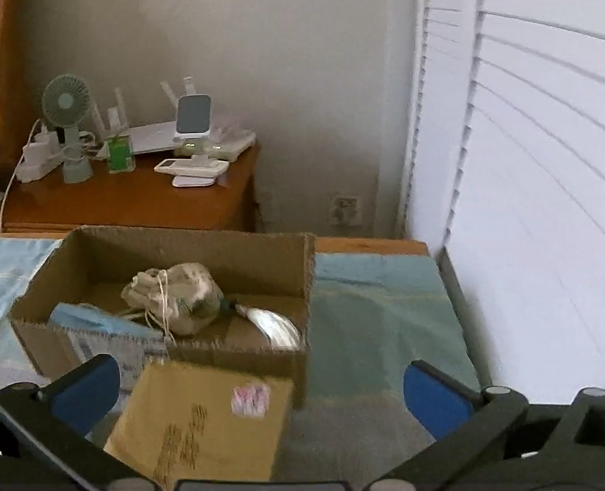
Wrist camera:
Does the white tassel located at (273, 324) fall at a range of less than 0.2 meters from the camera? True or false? False.
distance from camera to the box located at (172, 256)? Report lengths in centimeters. It's roughly 39.2 centimeters from the lens.
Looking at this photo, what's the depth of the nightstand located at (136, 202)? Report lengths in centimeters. 70.3 centimeters or so.
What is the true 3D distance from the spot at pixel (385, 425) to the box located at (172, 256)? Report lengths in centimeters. Approximately 23.6 centimeters.
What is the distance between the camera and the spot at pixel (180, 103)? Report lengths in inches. Maybe 29.6 inches.
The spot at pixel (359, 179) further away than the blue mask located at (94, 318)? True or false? True.
